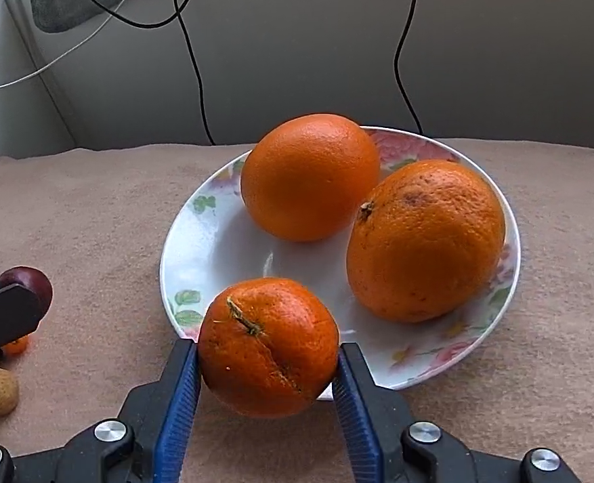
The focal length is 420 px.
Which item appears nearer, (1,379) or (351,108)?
(1,379)

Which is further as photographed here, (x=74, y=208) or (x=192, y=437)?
(x=74, y=208)

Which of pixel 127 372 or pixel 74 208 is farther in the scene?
pixel 74 208

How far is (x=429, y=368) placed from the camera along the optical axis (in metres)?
0.143

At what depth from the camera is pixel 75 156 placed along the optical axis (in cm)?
38.0

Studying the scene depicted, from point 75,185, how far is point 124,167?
0.175 feet

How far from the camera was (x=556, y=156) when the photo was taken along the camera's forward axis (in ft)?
0.846

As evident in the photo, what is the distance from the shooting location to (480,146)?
0.278 meters

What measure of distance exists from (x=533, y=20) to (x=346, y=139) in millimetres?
284

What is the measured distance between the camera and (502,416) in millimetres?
152

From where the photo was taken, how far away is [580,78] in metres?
0.335

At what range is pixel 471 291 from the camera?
151 millimetres

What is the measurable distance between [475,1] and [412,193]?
292mm

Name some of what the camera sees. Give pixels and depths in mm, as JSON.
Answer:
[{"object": "tangerine", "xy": [267, 346], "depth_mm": 103}]

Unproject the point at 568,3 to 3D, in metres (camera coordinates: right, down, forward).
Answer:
(0.266, -0.226, 0.287)

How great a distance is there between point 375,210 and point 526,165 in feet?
0.534

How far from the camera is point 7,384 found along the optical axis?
184mm

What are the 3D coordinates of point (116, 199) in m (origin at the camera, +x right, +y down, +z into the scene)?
(-0.141, -0.034, 0.305)
